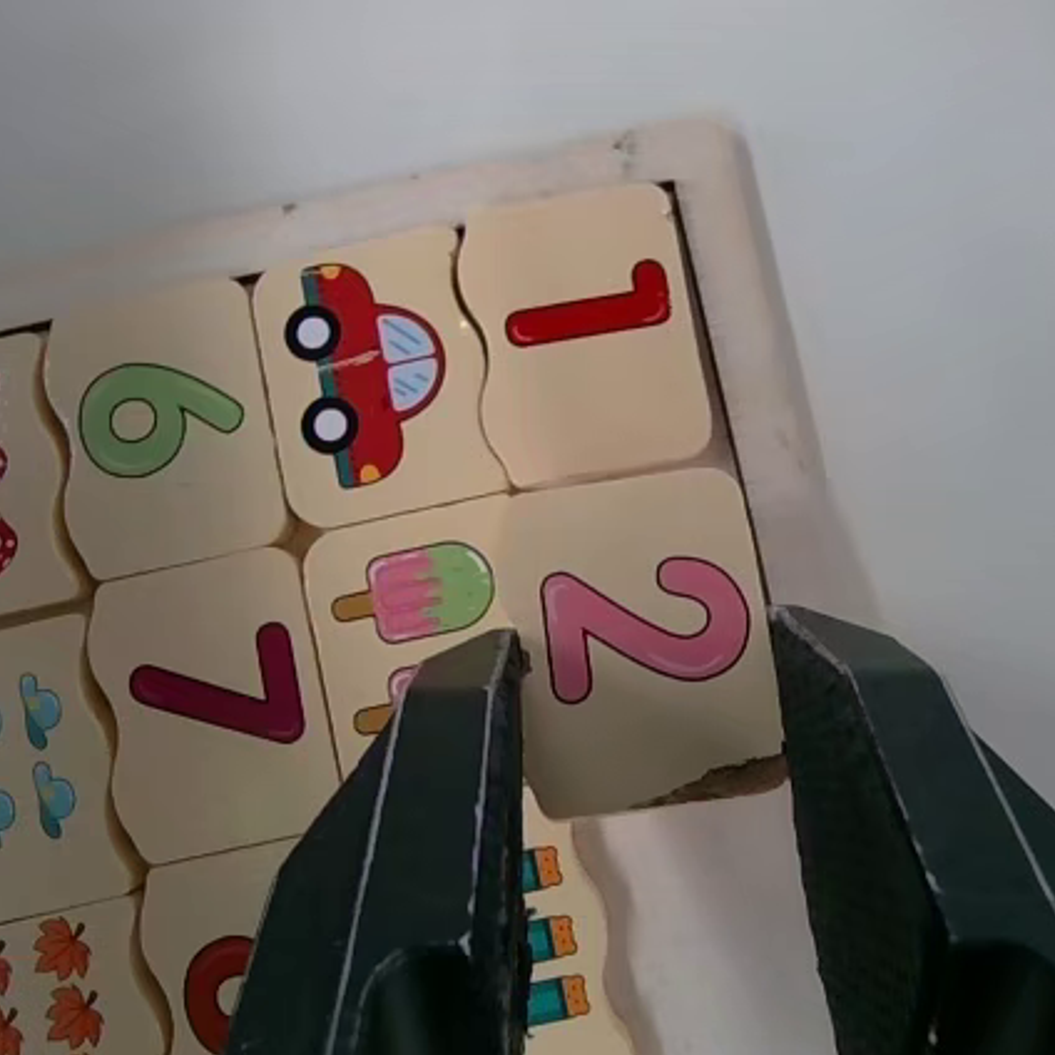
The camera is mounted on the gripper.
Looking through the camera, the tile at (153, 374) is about 12.3 cm away.
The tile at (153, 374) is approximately 2.6 cm in width.
